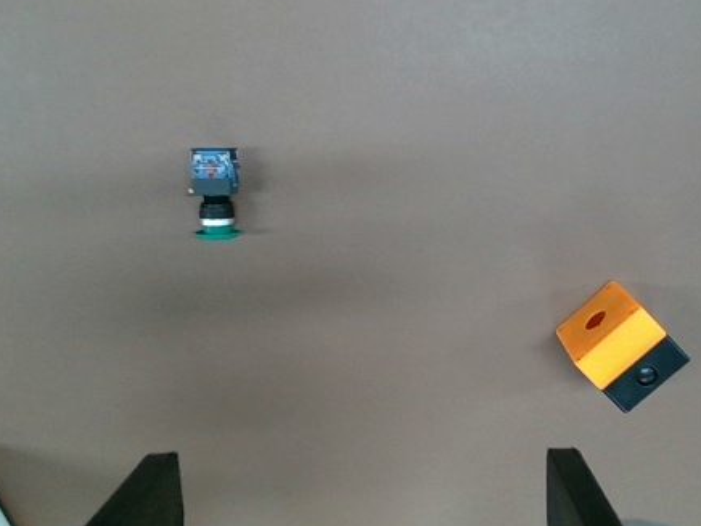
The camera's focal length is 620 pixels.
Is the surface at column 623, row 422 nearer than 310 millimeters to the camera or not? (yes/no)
no
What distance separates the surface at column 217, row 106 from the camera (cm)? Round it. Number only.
54
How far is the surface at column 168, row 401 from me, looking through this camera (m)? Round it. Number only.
0.62
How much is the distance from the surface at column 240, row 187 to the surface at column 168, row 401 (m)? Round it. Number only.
0.22
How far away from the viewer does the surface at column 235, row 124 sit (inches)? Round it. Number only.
21
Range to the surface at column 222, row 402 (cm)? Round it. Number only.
61
